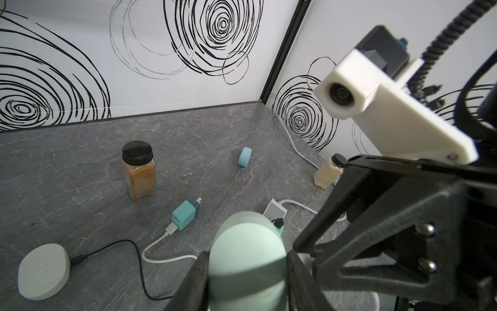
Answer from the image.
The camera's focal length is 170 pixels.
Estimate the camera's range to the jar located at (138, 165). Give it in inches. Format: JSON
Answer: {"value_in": 11.1}
